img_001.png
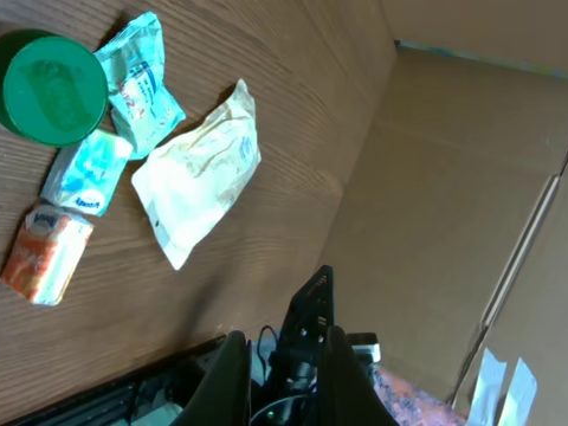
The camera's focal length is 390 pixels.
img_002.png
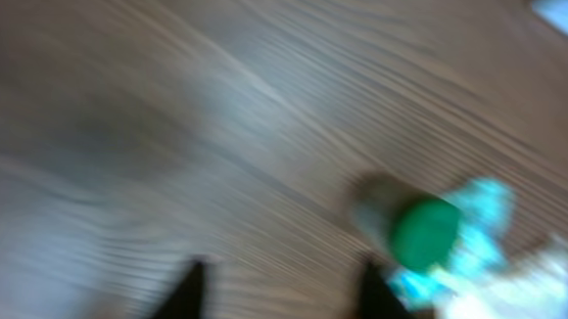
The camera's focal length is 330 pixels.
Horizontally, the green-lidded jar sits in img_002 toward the right.
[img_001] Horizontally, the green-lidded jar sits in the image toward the left.
